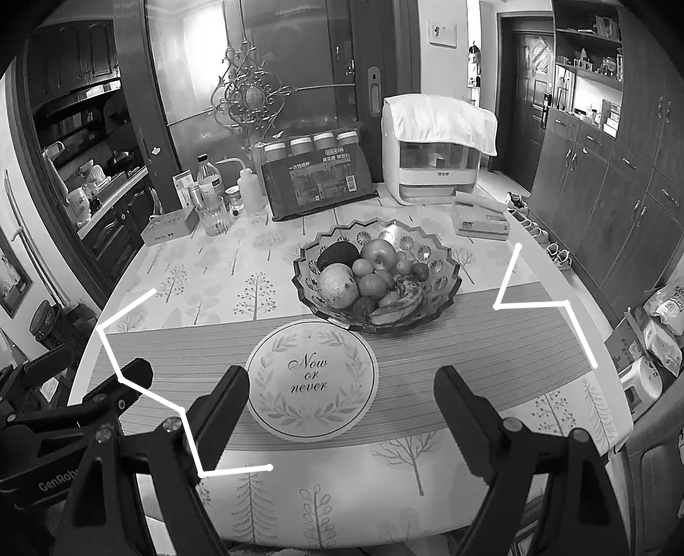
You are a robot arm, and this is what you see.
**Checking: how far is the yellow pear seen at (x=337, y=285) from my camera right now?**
396mm.

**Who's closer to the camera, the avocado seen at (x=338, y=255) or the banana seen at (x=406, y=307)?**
The banana.

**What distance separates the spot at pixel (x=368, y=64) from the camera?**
588mm.

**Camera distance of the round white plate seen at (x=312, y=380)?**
369mm.

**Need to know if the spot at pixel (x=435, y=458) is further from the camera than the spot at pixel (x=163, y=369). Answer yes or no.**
No.

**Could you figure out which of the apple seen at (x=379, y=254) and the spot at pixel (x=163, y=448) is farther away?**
The apple seen at (x=379, y=254).

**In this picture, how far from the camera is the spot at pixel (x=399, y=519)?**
216mm.

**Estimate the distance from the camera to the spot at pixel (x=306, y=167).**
638mm.

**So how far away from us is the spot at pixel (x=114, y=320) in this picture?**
476mm.

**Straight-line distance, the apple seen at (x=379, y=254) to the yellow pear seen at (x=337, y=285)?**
113mm.

